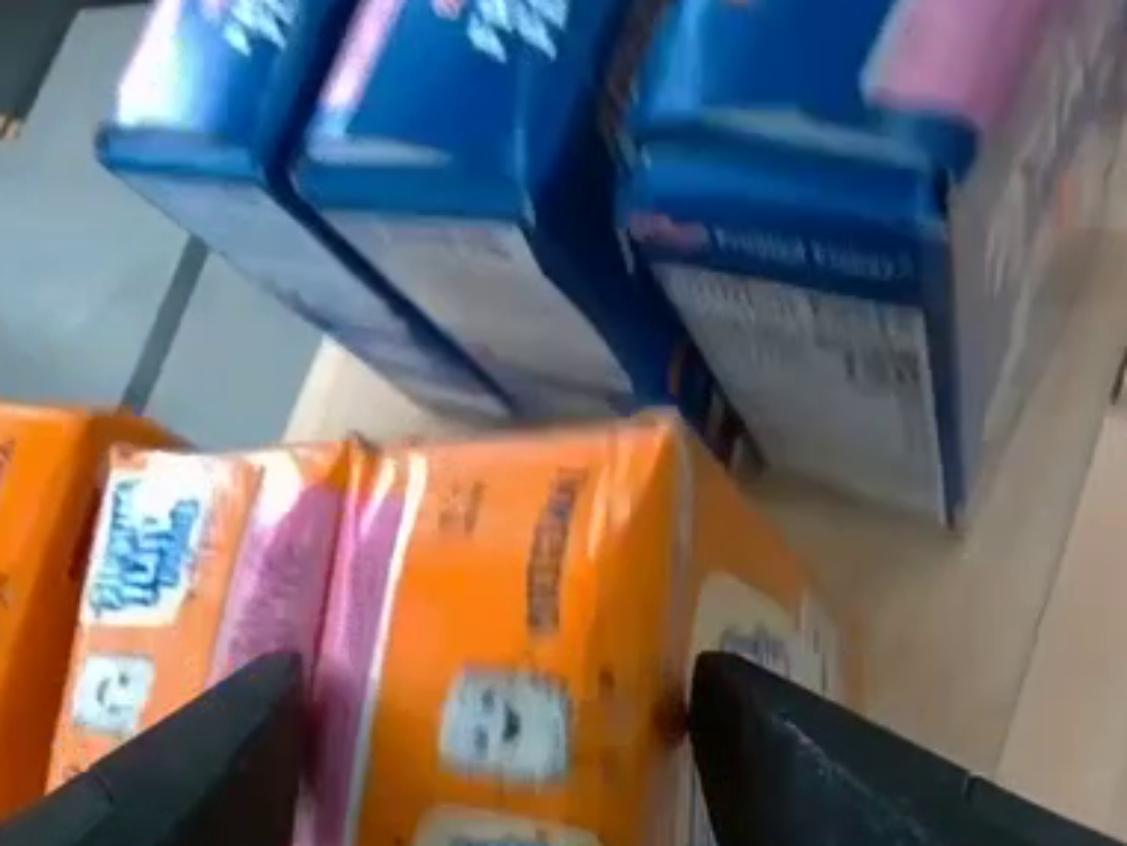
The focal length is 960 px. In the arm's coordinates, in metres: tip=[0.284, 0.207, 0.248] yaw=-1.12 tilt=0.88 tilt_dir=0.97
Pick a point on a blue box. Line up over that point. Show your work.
Blue box: at (880, 125)
Going straight down, the gripper lands at: (511, 698)
Gap right in the image ≈ 0.049 m
Gap up in the image ≈ 0.046 m
Image right, in the arm's axes = (cos(yaw), sin(yaw)) = (cos(-1.12), sin(-1.12)) = (0.436, -0.900)
Image up, in the arm's axes = (-sin(yaw), cos(yaw)) = (0.900, 0.436)
Move = gap right × image right + gap up × image up = 0.049 × (0.436, -0.900) + 0.046 × (0.900, 0.436) = (0.063, -0.024) m
Target = tip + move = (0.284, 0.207) + (0.063, -0.024) = (0.347, 0.183) m
Distance to move = √(0.063² + (-0.024)²) = 0.067 m
Lined up before moving (within 0.02 m)? 0.067 ≥ 0.02, so no
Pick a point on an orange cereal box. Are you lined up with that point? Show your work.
Orange cereal box: at (217, 528)
Going straight down, the gripper lands at: (511, 698)
Gap right in the image ≈ -0.032 m
Gap up in the image ≈ 0.022 m
Image right, in the arm's axes = (cos(yaw), sin(yaw)) = (cos(-1.12), sin(-1.12)) = (0.436, -0.900)
Image up, in the arm's axes = (-sin(yaw), cos(yaw)) = (0.900, 0.436)
Move = gap right × image right + gap up × image up = -0.032 × (0.436, -0.900) + 0.022 × (0.900, 0.436) = (0.006, 0.038) m
Target = tip + move = (0.284, 0.207) + (0.006, 0.038) = (0.290, 0.245) m
Distance to move = √(0.006² + 0.038²) = 0.038 m
Lined up (within 0.02 m)? 0.038 ≥ 0.02, so no
